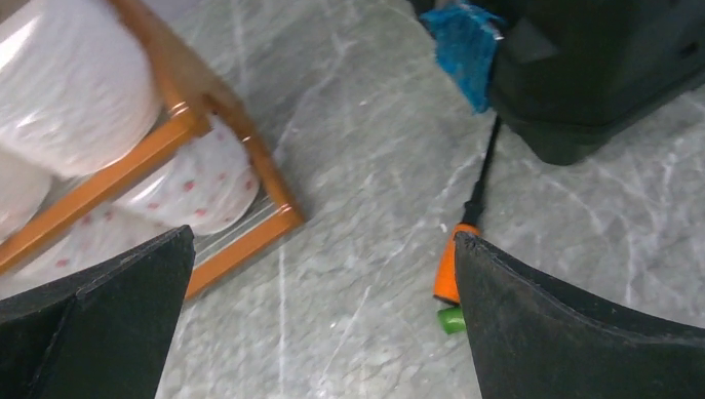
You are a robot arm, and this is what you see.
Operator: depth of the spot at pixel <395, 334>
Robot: It's roughly 38 cm from the lens.
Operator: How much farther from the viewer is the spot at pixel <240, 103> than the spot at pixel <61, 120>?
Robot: The spot at pixel <240, 103> is farther by 23 cm.
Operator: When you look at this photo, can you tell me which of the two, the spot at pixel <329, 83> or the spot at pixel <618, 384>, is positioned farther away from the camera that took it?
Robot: It's the spot at pixel <329, 83>.
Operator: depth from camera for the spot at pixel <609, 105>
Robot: 26 cm from the camera.
